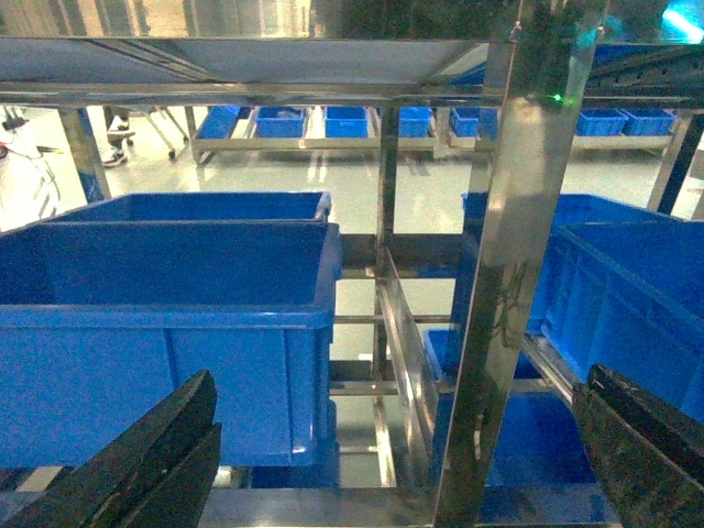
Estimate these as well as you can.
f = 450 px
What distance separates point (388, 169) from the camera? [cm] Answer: 97.9 centimetres.
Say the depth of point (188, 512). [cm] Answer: 8.8 centimetres.
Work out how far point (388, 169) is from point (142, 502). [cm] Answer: 95.0 centimetres.
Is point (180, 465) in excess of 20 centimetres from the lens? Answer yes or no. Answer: No.
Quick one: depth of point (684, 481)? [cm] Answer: 7.3 centimetres.
